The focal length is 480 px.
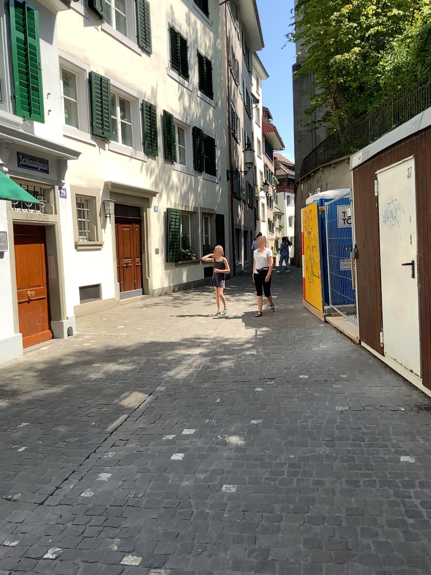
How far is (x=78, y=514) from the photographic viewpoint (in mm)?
2805

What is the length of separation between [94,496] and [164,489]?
44 cm

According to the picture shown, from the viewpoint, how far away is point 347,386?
15.5ft

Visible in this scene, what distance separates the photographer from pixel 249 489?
2.95 metres

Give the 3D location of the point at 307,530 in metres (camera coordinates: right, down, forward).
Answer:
(0.48, 1.28, 2.50)

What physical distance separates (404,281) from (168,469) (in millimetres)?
2834

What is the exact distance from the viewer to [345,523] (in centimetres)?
253

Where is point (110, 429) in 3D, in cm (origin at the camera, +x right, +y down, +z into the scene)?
(-90, 121, 405)

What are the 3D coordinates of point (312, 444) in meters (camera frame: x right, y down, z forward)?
(0.70, 1.17, 3.51)

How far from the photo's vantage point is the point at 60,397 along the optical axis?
16.0 ft

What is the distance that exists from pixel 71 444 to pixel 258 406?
5.42ft

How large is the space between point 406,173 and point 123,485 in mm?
3515

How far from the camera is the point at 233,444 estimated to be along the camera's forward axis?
3.61 m

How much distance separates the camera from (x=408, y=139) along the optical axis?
4.33 m

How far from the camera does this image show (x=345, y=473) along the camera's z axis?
3047 mm

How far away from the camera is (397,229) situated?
4.68 metres
